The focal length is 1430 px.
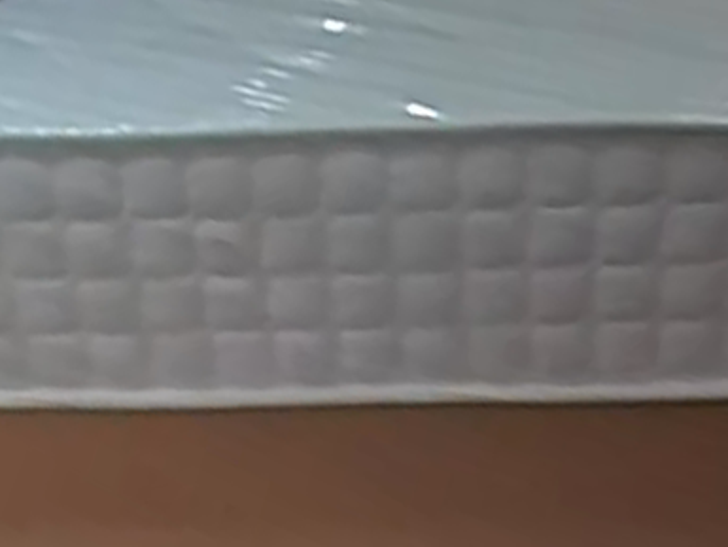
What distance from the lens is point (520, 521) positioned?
116.3 centimetres

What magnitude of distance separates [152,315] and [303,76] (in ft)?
0.701

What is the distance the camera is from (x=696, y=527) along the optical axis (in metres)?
1.153

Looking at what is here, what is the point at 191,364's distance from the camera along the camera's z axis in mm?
1083

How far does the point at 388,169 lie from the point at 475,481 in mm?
298

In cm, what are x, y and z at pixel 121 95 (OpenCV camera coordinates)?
(-17.3, -12.7, 101.3)

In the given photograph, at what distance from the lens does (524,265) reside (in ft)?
3.287

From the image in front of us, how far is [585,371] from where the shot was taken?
3.409 feet

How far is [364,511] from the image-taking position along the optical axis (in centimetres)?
116.4

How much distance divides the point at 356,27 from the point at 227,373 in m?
0.277

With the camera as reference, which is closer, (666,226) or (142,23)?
(666,226)

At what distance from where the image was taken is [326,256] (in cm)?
101.3

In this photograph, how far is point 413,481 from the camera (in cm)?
113.7

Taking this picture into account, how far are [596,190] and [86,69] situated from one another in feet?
1.271

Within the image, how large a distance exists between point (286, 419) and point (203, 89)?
267 millimetres

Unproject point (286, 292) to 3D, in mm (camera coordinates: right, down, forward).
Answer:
(-56, 14, 1039)

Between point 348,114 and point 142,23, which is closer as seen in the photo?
point 348,114

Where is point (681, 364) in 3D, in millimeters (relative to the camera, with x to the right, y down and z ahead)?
(225, 64, 1028)

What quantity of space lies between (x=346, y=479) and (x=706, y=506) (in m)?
0.280

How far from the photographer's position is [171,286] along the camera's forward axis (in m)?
1.049

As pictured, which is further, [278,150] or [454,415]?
[454,415]
